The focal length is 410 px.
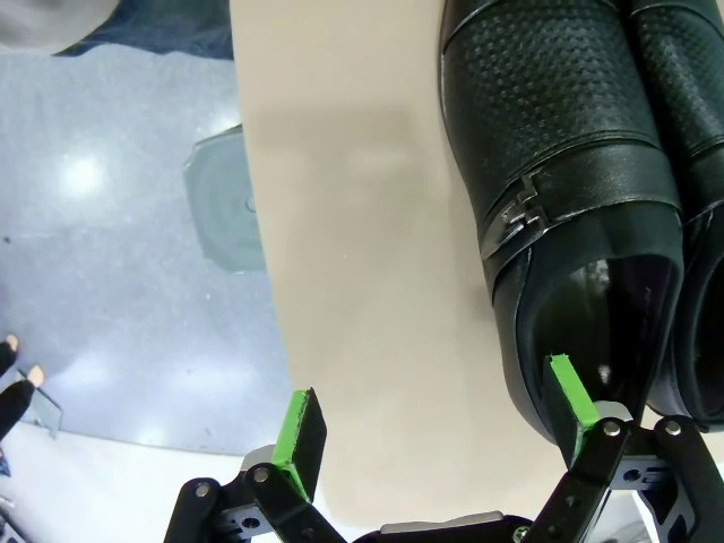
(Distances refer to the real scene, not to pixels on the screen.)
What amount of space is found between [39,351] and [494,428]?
2070 millimetres

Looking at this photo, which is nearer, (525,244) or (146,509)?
(525,244)

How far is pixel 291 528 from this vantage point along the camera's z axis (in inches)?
3.00

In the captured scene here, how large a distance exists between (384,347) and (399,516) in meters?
0.179

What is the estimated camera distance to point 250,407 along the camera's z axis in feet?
4.822

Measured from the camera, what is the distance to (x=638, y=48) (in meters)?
0.138

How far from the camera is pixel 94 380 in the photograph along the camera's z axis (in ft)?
4.991

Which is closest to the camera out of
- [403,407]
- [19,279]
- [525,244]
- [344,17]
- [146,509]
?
[525,244]

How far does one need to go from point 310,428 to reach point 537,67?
154mm

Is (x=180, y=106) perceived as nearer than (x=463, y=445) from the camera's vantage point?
No

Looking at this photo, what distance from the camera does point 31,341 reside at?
1.486 m

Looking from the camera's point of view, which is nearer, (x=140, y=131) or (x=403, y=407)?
(x=403, y=407)

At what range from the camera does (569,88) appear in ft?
0.418

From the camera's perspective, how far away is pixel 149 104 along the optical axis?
106.7 cm

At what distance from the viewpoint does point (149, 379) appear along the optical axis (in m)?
1.474

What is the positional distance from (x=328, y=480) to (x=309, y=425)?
0.215 m

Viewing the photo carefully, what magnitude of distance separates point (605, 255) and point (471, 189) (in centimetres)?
7.7

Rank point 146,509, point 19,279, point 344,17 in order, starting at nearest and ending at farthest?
point 344,17, point 19,279, point 146,509

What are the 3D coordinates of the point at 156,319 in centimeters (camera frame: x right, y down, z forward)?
(-75.0, 15.1, 135.6)

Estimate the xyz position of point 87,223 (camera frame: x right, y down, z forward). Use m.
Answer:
(-0.989, -0.195, 1.232)

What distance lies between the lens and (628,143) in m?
0.117

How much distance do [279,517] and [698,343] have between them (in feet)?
0.596

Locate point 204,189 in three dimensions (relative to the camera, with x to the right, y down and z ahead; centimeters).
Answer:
(-30.2, -16.7, 72.6)
